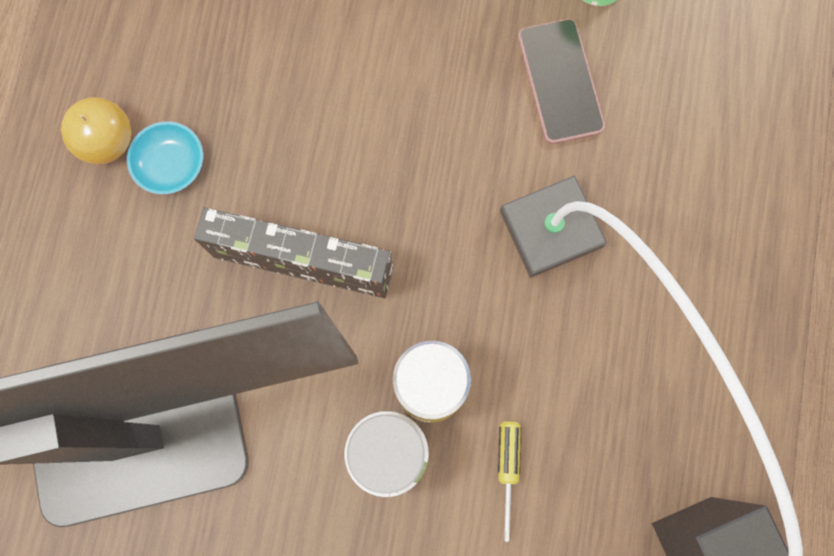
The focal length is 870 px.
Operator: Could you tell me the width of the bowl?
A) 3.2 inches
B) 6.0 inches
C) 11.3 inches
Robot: A) 3.2 inches
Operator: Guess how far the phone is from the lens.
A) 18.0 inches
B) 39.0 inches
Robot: B) 39.0 inches
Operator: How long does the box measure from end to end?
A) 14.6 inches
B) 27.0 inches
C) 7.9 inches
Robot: C) 7.9 inches
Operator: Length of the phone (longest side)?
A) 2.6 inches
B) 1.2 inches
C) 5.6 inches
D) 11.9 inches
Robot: C) 5.6 inches
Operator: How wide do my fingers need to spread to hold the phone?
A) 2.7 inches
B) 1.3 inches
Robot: A) 2.7 inches
